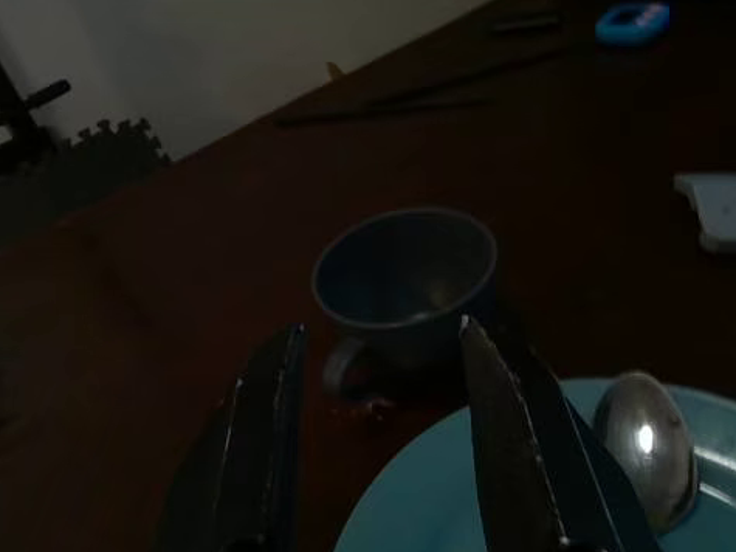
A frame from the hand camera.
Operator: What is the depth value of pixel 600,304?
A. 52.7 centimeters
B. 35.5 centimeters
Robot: B
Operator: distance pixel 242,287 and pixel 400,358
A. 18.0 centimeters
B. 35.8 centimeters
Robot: A
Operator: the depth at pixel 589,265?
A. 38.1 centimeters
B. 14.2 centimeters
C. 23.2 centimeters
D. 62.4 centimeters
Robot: A
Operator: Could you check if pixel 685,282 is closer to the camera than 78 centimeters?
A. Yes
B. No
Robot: A
